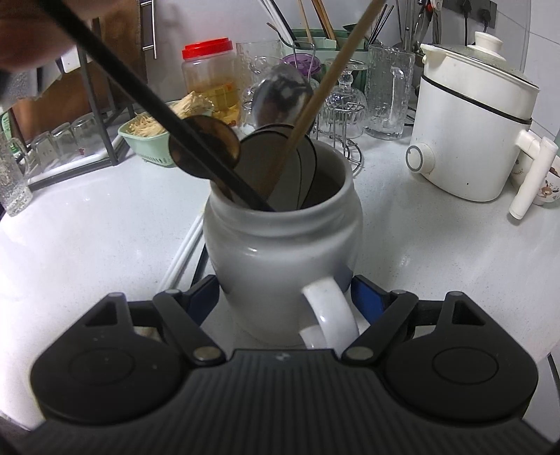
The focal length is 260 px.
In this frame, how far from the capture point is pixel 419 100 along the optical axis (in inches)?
11.45

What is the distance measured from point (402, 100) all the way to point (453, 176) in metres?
0.134

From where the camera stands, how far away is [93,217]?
289 mm

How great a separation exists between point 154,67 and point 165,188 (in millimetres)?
299

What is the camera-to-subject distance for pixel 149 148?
0.316m

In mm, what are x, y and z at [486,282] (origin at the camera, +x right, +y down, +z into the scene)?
(207, 69, 196)

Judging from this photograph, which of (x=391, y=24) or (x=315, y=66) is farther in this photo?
(x=391, y=24)

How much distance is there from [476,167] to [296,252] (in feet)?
0.960

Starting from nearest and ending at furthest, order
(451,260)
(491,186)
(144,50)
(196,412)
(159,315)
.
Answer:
1. (196,412)
2. (159,315)
3. (451,260)
4. (491,186)
5. (144,50)

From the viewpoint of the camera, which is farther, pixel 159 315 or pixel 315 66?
pixel 315 66

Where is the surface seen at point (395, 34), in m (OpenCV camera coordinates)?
(0.239, -0.383, 0.412)

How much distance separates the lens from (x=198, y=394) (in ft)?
0.134

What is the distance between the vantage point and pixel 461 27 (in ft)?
1.367

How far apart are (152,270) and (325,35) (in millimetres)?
478

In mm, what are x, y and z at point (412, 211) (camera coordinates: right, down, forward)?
(152, -4, 276)

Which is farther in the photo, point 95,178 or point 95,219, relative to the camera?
point 95,178

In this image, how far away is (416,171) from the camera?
0.299 meters

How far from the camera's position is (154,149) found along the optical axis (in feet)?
1.030

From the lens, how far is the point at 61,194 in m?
0.338

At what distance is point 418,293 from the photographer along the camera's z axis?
199 mm

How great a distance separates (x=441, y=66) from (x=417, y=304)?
0.278m

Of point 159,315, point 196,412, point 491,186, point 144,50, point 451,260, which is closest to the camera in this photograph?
point 196,412

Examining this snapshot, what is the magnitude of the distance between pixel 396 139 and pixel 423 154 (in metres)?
0.128
